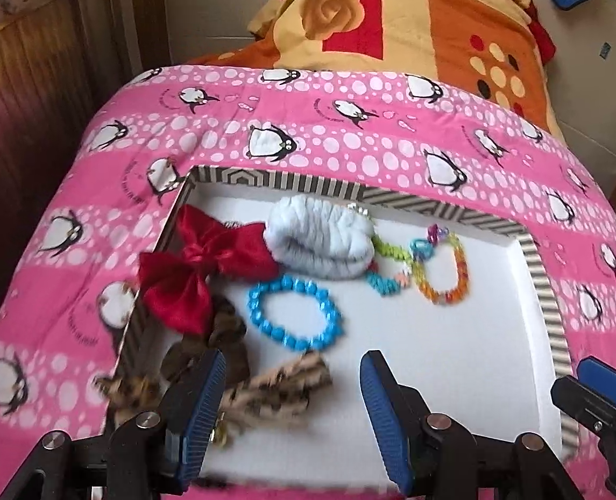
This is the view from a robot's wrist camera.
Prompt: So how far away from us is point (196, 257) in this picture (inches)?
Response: About 8.6 in.

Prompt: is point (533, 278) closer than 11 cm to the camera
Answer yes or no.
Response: No.

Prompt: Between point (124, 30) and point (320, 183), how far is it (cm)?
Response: About 54.9 cm.

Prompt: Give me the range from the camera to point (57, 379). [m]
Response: About 0.173 m.

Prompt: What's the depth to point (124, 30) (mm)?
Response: About 463 mm.

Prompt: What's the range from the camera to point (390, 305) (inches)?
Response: About 9.9 in.

